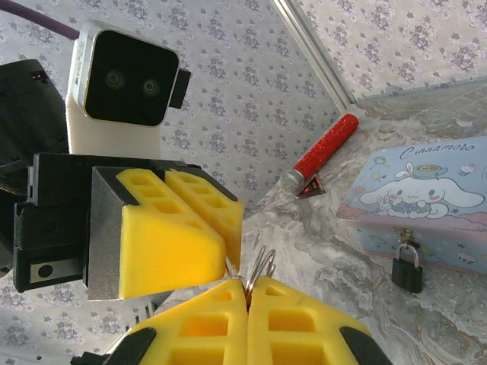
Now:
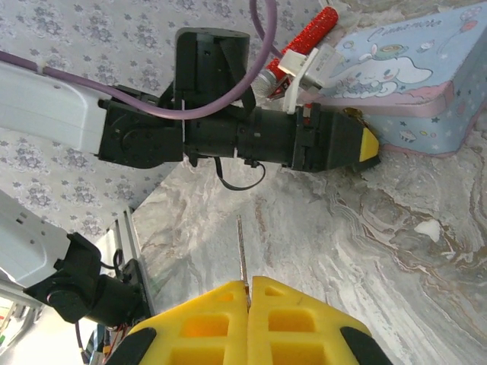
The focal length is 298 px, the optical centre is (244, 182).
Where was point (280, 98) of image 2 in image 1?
[309, 197]
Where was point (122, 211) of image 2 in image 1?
[143, 306]
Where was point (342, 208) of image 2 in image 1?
[396, 330]
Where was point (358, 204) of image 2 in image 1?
[414, 327]
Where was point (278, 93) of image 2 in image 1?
[307, 192]
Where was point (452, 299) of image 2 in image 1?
out of view
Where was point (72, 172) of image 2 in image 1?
hidden
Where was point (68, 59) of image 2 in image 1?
hidden
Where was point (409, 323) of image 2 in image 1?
out of view
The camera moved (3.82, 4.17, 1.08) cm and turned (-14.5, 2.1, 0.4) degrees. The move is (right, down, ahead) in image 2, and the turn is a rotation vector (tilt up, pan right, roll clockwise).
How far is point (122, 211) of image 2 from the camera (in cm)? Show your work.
Match in image 1: (143, 306)
Lens distortion: small
Without the rotation = (143, 306) rotated by (14.5, -2.1, -0.4) degrees = (139, 226)
Disparity in x = 139 - 122 = 17 px
Pixels from centre = 139 - 244 = -105 px
Depth = (focal length × move right - pixels from centre × move ahead) / disparity = (298 × 3.82 - (-105) × 1.08) / 17 = (1138.36 - (-113.4)) / 17 = 1251.76 / 17 = 73.6 cm
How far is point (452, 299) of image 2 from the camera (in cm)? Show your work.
Match in image 1: out of view, so can't triangulate
Depth by eye ≈ 21.7 cm
